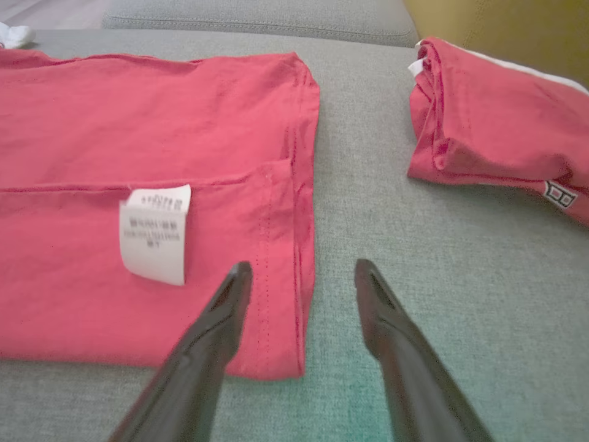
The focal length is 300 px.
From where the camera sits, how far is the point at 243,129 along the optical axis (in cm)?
19.6

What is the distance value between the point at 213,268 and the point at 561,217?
0.207 meters

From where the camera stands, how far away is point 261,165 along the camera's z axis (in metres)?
0.164

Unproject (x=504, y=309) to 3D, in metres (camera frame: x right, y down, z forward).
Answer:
(0.102, 0.043, 0.140)

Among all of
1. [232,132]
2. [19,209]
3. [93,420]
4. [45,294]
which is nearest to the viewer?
[93,420]

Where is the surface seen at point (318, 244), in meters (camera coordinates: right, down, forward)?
(0.012, 0.012, 0.155)

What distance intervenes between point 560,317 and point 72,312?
0.739 feet

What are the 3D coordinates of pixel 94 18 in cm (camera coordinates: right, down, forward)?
(-91.3, -92.6, 142.3)

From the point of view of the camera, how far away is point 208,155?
182mm

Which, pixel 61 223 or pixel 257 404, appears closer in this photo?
pixel 257 404

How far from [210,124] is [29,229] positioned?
11.4 cm

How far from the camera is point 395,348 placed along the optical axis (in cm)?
7.4

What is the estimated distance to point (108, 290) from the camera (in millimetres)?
130

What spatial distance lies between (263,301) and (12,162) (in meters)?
0.168

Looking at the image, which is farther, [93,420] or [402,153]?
[402,153]

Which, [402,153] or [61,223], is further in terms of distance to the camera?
[402,153]

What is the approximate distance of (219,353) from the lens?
0.252 ft

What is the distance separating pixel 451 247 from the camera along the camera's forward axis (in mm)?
160

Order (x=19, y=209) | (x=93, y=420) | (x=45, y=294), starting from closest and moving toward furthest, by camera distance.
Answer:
(x=93, y=420)
(x=45, y=294)
(x=19, y=209)

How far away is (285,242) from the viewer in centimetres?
14.2

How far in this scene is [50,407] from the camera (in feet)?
0.351

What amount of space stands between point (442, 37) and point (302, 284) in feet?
1.831

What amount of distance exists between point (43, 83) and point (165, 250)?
0.650 ft
